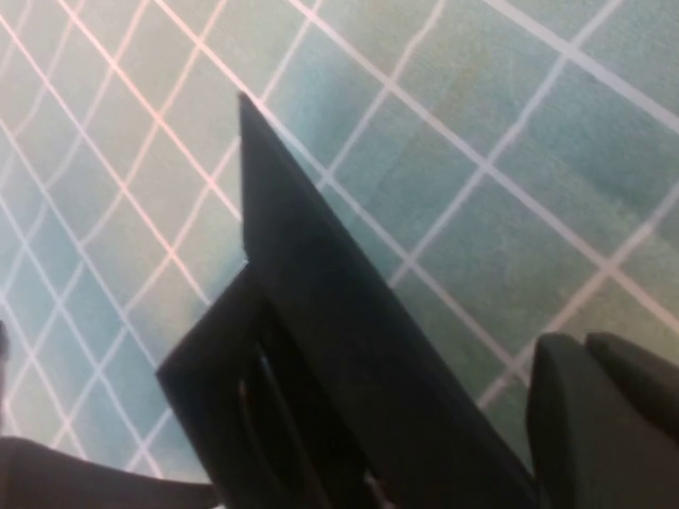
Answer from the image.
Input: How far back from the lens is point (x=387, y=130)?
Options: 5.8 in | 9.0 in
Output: 9.0 in
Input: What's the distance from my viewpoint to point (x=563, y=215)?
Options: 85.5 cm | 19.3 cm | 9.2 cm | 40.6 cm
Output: 19.3 cm
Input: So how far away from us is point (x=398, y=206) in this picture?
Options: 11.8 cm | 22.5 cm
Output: 22.5 cm
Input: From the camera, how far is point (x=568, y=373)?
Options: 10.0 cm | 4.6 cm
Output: 10.0 cm
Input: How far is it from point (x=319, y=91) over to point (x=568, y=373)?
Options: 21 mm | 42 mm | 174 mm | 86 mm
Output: 174 mm
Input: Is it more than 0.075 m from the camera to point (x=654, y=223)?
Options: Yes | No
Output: Yes
